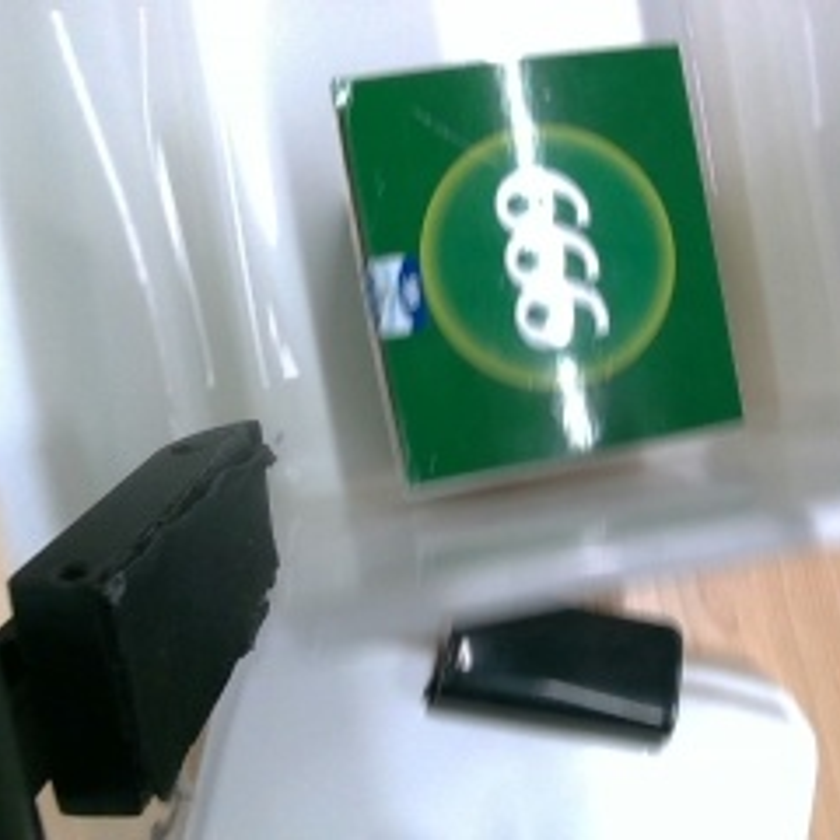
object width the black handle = 3.5 centimetres.
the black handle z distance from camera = 20.7 centimetres.
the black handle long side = 6.9 centimetres.
